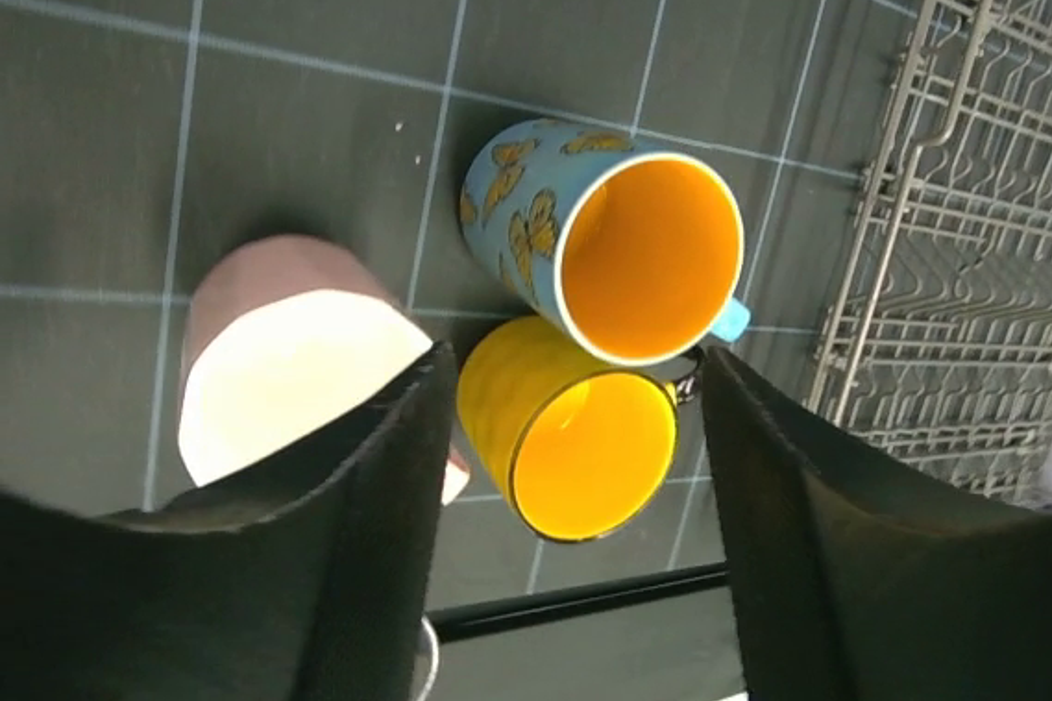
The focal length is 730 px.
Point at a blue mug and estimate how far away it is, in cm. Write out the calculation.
Pixel: (611, 228)
Opposite edges: (460, 194), (733, 288)
Size in pixels = √((733 - 460)² + (288 - 194)²) = 289 px
Real size ≈ 13.2 cm
Distance = focal length × real size / size in pixels = 730 × 13.2 / 289 = 33.3 cm
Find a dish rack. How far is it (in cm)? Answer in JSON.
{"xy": [1038, 84], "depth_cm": 52.9}
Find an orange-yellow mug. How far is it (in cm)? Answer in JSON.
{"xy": [574, 431], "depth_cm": 39.3}
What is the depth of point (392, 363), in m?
0.238
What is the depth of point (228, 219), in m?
0.305
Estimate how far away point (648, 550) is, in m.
0.482
